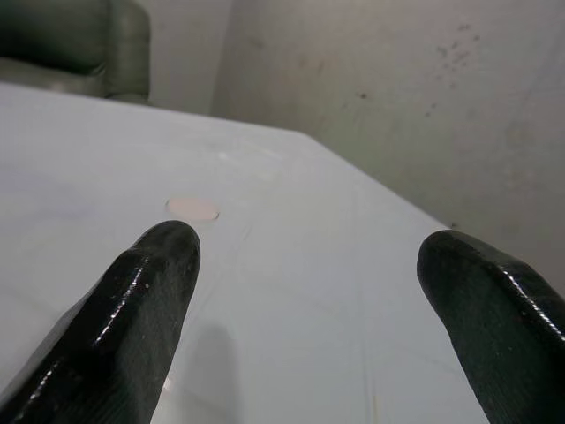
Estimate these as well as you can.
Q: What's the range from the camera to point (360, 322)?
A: 254 mm
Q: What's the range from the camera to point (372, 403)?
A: 191 mm
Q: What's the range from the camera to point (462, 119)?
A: 814 mm
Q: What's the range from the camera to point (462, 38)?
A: 811 mm
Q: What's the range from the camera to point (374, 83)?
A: 947 mm
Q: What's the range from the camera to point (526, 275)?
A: 71 mm
